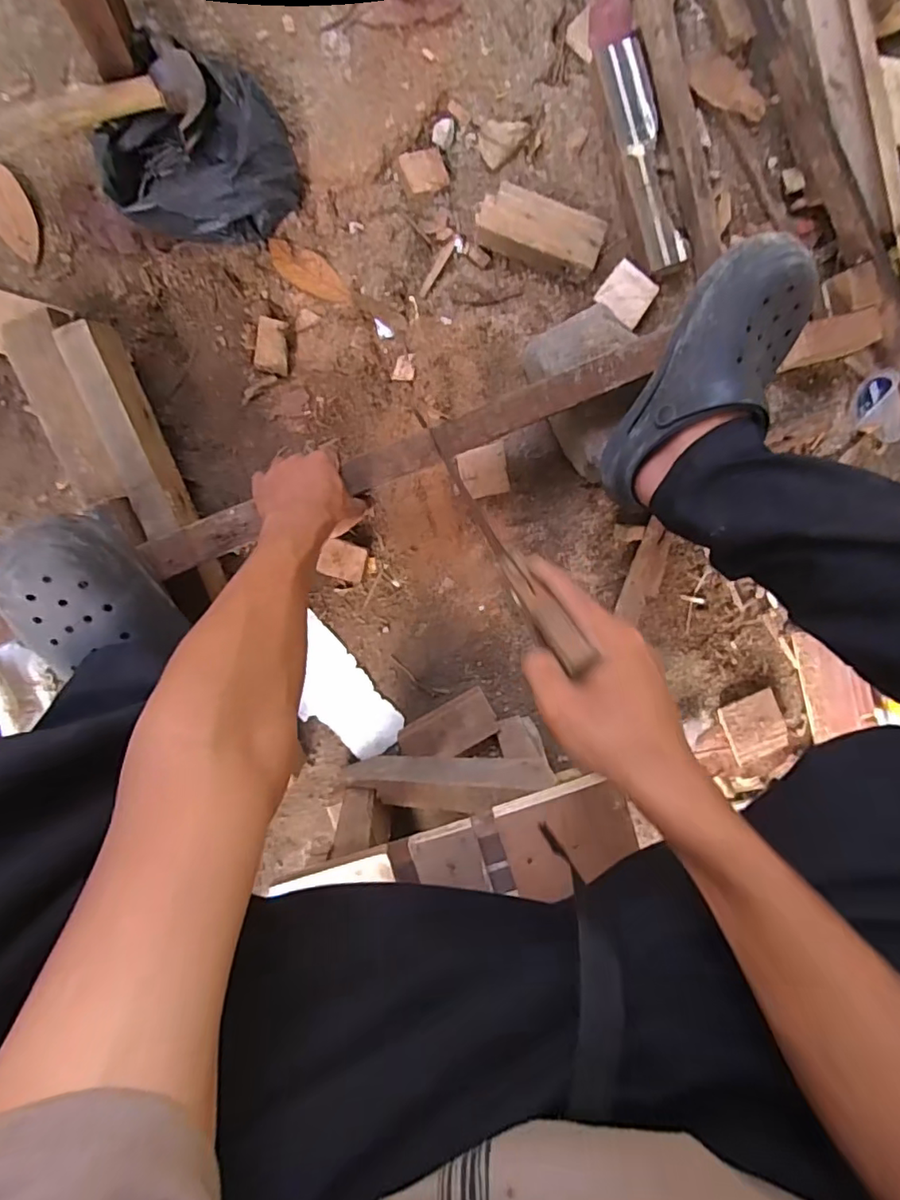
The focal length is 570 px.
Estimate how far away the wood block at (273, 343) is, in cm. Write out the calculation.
Edges: (271, 317), (271, 375)
Real size ≈ 6.6 cm
Apparent size = 375 − 317 = 58 px
Depth = focal length × real size / apparent size = 570 × 6.6 / 58 = 64.9 cm
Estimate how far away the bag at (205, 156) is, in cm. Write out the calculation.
Edges: (101, 125), (298, 209)
Real size ≈ 22.4 cm
Apparent size = √((298 − 101)² + (209 − 125)²) = 214 px
Depth = focal length × real size / apparent size = 570 × 22.4 / 214 = 59.7 cm
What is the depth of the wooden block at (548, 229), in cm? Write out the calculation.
Edges: (477, 208), (600, 255)
Real size ≈ 15.2 cm
Apparent size = √((600 − 477)² + (255 − 208)²) = 132 px
Depth = focal length × real size / apparent size = 570 × 15.2 / 132 = 65.6 cm
